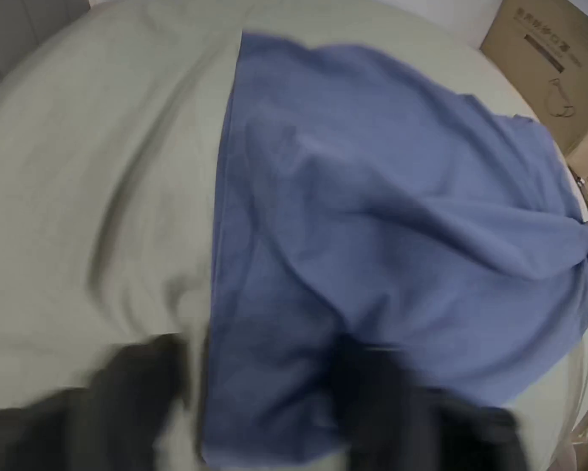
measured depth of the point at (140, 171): 11.8 cm
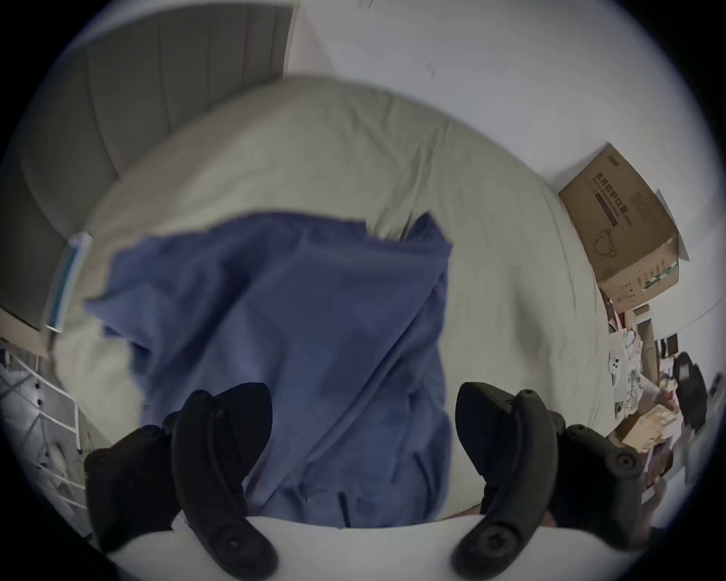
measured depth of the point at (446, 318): 23.7 cm
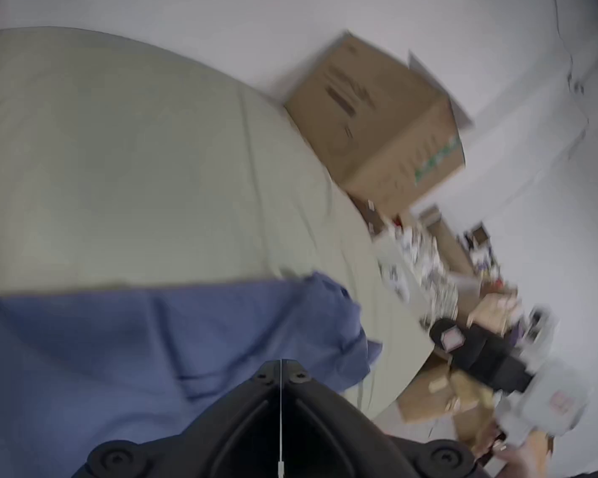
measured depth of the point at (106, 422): 9.4 cm
